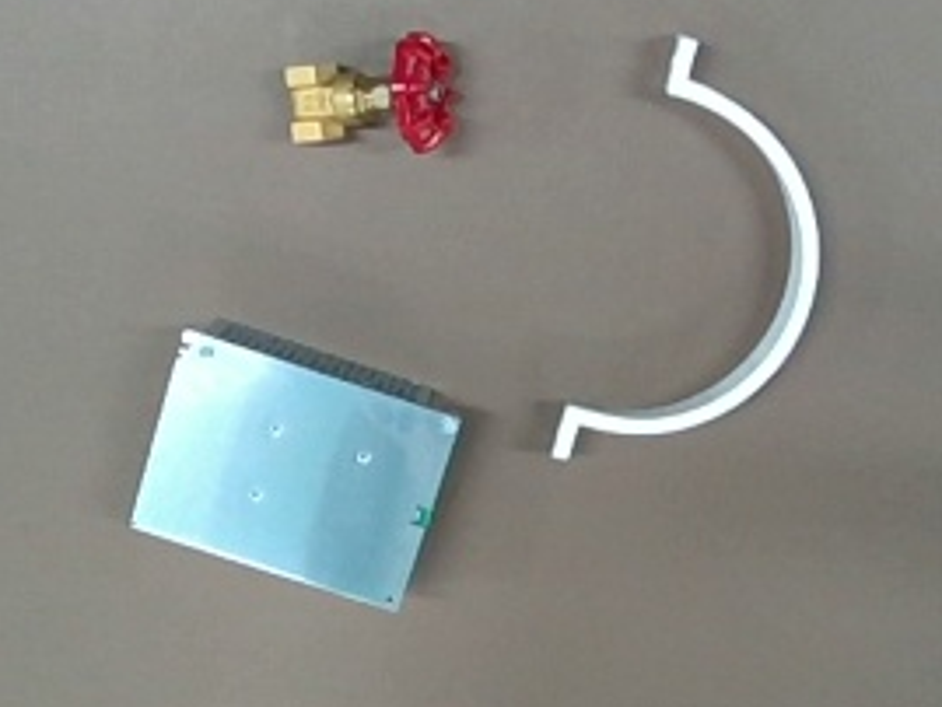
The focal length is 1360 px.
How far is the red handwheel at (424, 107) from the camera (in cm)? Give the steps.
Real size ~ 5.1 cm
Edges: (417, 32), (429, 151)
Size in the image = sqrt((429 - 417)**2 + (151 - 32)**2) = 120 px
Depth = focal length * real size / size in the image = 1360 * 5.1 / 120 = 57.8 cm
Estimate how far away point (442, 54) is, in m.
0.590
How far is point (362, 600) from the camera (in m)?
0.664
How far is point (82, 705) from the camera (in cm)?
67.9
